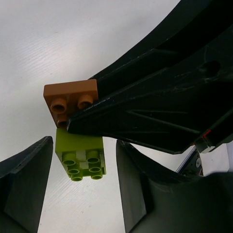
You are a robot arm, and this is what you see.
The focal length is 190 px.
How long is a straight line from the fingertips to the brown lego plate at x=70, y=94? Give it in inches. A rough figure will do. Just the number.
2
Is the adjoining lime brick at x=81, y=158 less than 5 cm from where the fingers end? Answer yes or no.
yes
